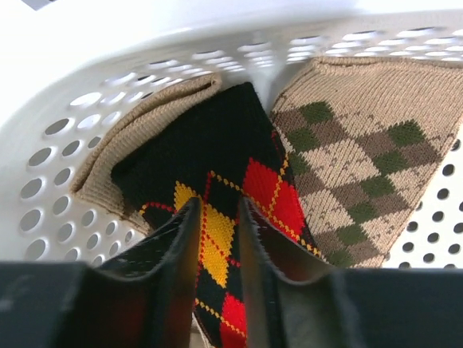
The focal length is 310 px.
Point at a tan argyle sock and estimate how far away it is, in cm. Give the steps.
Pixel: (367, 126)
Endpoints: (281, 93), (429, 180)
Apparent size = √((429 − 281)² + (180 − 93)²) = 172 px
Physical size ≈ 7.6 cm
Depth = focal length × physical size ÷ apparent size = 310 × 7.6 ÷ 172 = 13.7 cm
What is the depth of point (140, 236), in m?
0.16
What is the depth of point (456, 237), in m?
0.15
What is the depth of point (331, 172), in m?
0.14
